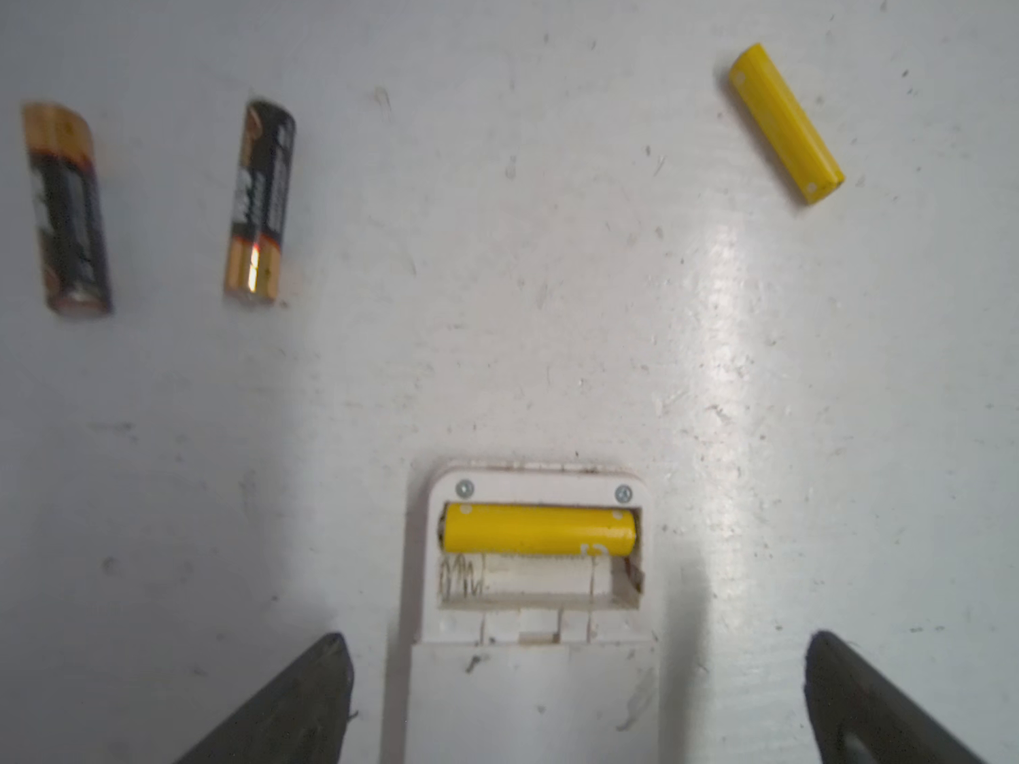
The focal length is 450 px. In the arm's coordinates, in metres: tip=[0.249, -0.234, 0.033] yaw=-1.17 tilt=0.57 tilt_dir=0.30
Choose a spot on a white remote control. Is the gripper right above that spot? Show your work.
White remote control: at (532, 690)
Where the gripper would land: (565, 649)
Gap right in the picture ≈ -0.006 m
Gap up in the picture ≈ -0.007 m
Picture right, in the arm's axes = (cos(yaw), sin(yaw)) = (cos(-1.17), sin(-1.17)) = (0.390, -0.921)
Picture up, in the arm's axes = (-sin(yaw), cos(yaw)) = (0.921, 0.390)
Move = gap right × picture right + gap up × picture up = -0.006 × (0.390, -0.921) + (-0.007) × (0.921, 0.390) = (-0.009, 0.003) m
Target = tip + move = (0.249, -0.234) + (-0.009, 0.003) = (0.240, -0.231) m
Length of the move = √((-0.009)² + 0.003²) = 0.009 m
Lined up (within 0.02 m)? 0.009 < 0.02, so yes
